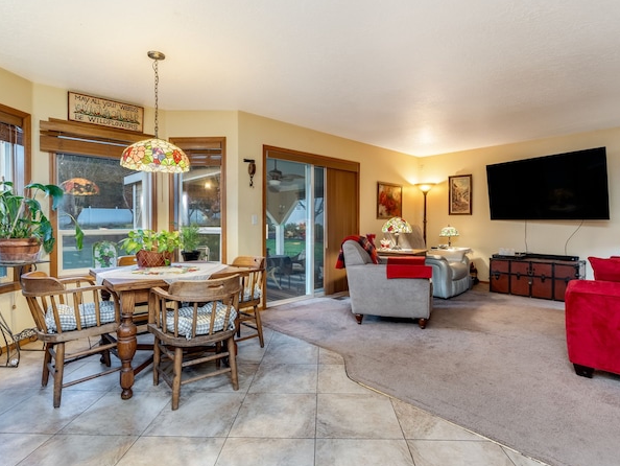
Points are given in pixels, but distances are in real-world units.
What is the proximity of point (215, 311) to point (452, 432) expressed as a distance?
5.02 ft

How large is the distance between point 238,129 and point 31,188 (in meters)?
2.14

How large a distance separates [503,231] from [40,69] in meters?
6.53

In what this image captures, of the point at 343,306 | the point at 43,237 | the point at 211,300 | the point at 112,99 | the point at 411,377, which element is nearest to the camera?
the point at 211,300

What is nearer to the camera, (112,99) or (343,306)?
(112,99)

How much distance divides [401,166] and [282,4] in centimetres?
478

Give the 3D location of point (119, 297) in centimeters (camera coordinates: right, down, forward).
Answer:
(-127, 43, 226)

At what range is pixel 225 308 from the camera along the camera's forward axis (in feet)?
7.80

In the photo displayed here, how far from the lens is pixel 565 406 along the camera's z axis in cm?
206

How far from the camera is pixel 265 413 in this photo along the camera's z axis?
204 centimetres

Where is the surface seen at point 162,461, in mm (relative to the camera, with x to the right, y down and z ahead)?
(-709, 1097, 1636)

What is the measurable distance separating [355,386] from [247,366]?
884 mm

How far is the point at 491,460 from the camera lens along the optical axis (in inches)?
63.9

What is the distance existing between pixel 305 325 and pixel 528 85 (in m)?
3.37

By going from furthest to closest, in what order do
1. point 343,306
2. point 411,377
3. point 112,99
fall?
1. point 343,306
2. point 112,99
3. point 411,377

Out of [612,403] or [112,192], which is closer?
[612,403]

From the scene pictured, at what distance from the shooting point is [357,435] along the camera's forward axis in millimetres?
1823

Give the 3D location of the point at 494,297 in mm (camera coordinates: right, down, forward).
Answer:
(2760, 959, 5001)

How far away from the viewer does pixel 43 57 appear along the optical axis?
9.28 ft

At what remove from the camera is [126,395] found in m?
2.21

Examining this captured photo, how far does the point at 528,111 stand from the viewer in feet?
13.2

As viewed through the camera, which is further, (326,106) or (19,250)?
(326,106)

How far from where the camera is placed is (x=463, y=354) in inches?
113
